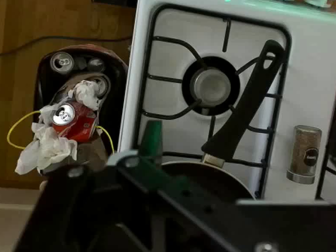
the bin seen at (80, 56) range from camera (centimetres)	89.1
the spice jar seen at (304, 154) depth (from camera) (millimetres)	527
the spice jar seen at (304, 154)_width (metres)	0.042
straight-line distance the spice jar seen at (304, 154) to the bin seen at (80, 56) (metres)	0.651
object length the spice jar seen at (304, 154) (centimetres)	9.7
